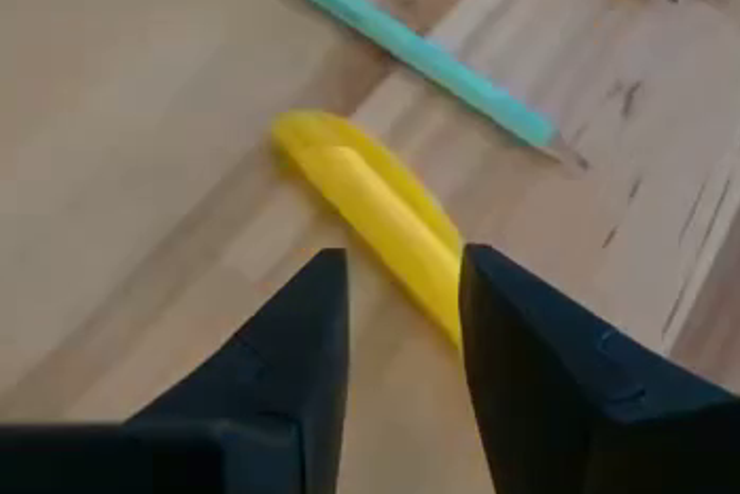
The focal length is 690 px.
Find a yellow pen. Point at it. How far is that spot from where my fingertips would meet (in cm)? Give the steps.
Where the fingertips would meet: at (399, 274), depth ≈ 10.9 cm
Yellow pen: at (376, 206), depth ≈ 13.9 cm
Ahead = object depth − fingertip depth = 13.9 − 10.9 = 3.0 cm
Right of the fingertips ≈ -0.2 cm
Down from the fingertips ≈ -0.9 cm
Straight-line distance = √(ahead² + right² + down²) = √(3.0² + (-0.2)² + (-0.9)²) = 3.1 cm
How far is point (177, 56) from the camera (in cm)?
15.4
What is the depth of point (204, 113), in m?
0.15
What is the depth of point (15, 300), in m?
0.12
